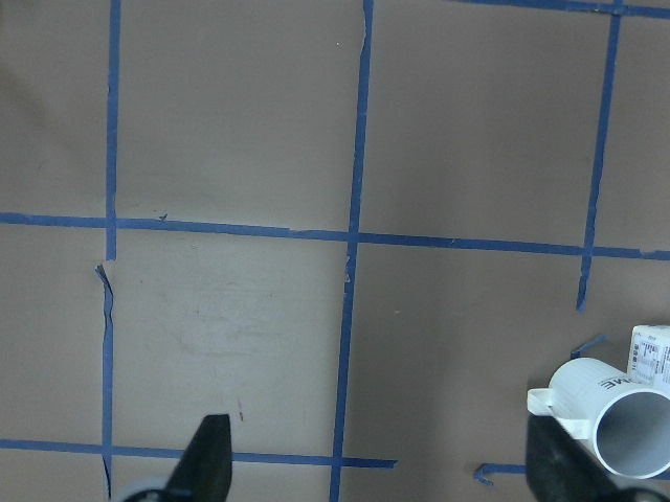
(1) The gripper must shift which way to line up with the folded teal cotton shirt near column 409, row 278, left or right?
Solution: not found
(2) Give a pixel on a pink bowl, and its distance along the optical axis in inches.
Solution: pink bowl not visible
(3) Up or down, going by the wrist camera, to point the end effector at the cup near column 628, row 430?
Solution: down
